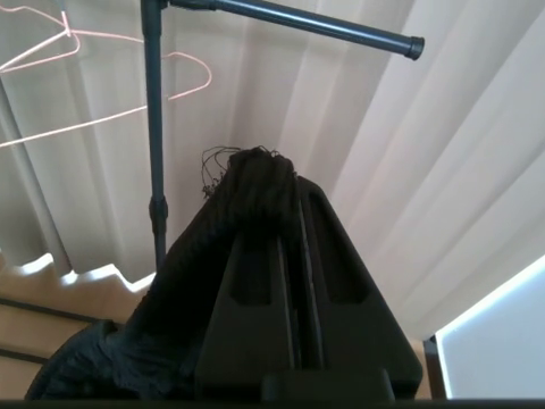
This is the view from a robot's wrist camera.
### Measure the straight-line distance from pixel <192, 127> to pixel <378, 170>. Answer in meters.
0.427

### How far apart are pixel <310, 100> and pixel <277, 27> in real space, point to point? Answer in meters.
0.154

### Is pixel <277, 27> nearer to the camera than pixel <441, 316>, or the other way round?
pixel <277, 27>

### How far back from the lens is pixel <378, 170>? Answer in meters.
0.846

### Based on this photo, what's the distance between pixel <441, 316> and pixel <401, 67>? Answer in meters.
0.970

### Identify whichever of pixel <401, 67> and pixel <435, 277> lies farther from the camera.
pixel <435, 277>

